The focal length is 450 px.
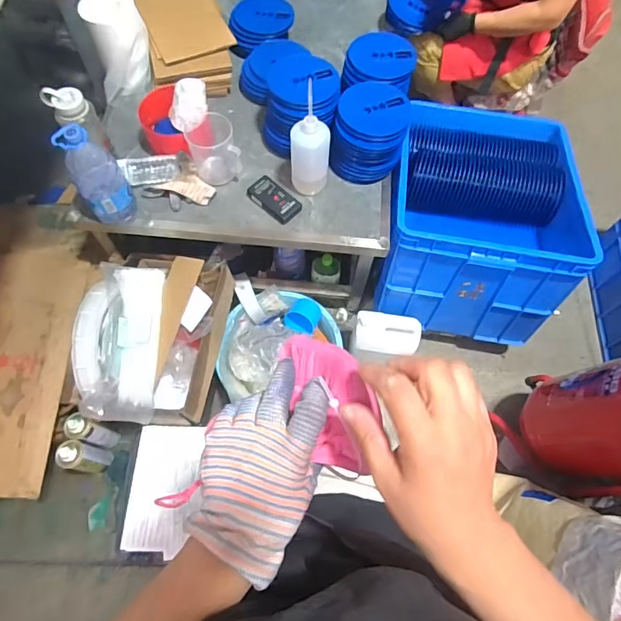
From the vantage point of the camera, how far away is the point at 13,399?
1.077m

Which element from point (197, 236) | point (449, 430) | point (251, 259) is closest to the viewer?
point (449, 430)

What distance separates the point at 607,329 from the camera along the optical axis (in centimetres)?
142.8

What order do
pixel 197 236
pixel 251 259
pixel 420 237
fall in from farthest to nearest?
pixel 251 259 → pixel 197 236 → pixel 420 237

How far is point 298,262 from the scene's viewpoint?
1351mm

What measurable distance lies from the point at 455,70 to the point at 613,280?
0.814 metres

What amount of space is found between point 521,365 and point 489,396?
0.145 m

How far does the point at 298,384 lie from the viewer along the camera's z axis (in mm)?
370

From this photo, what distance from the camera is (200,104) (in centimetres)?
107.4

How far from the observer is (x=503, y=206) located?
1269 millimetres

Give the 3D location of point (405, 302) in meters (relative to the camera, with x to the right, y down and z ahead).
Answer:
(0.263, -0.022, 1.237)

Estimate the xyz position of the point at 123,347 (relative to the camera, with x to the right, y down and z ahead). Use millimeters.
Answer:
(-447, 88, 1070)

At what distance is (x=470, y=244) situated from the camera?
3.428ft

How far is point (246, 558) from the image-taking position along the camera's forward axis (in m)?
0.307

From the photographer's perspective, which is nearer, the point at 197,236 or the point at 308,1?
the point at 197,236

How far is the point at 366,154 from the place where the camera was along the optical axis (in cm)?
110.0

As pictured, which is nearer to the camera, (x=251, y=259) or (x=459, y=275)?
(x=459, y=275)

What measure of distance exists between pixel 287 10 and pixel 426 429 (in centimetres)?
137.1

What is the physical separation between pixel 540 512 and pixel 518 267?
53.0 centimetres

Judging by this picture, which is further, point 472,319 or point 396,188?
point 472,319

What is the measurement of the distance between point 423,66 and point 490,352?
0.906 meters

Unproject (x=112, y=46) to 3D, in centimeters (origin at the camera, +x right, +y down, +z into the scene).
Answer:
(-50.6, -67.5, 114.8)

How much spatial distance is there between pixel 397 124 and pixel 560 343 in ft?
2.889
